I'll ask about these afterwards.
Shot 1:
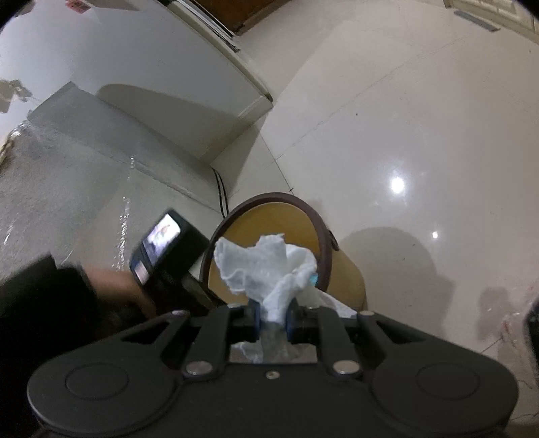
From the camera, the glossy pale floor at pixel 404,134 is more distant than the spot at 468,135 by 117 millimetres.
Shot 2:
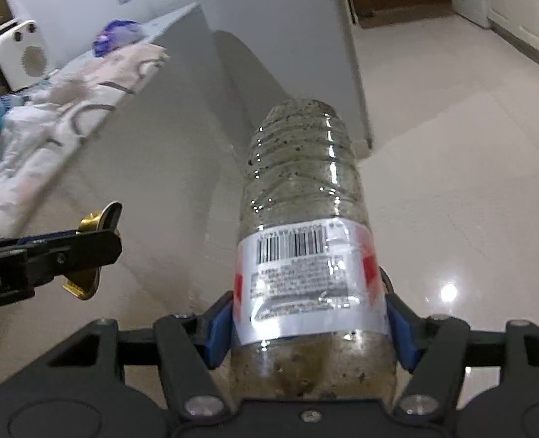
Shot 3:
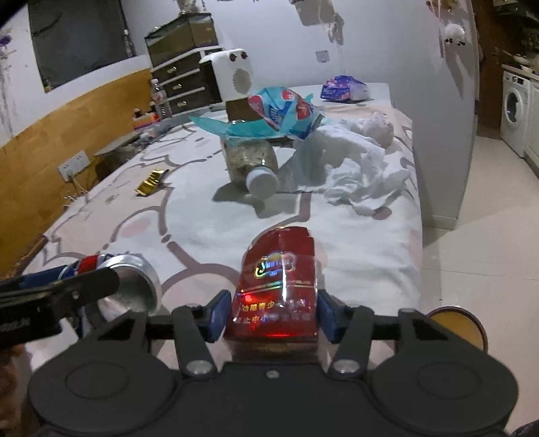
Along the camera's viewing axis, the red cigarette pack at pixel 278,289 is 126 millimetres out.
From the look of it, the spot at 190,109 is 1023 millimetres from the camera.
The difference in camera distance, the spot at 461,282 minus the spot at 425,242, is -226 millimetres.
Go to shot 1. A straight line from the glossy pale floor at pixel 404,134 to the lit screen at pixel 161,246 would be 641 millimetres long.
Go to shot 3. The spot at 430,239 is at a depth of 1121 millimetres.
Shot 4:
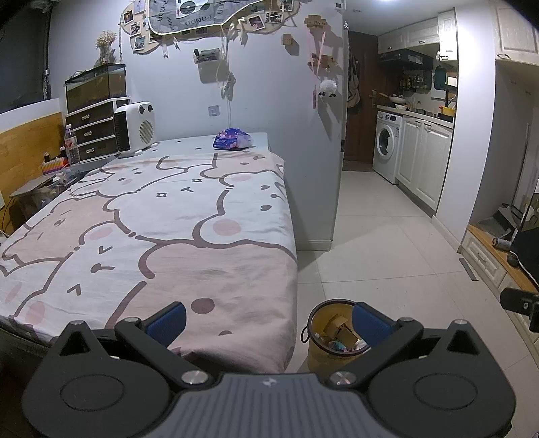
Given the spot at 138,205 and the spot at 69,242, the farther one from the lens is the spot at 138,205.
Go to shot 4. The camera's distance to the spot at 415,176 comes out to 2177 millimetres.
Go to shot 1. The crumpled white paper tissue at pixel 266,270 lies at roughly 124 millimetres from the camera.
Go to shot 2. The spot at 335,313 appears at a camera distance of 104 millimetres.
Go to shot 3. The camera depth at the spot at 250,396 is 47 millimetres.
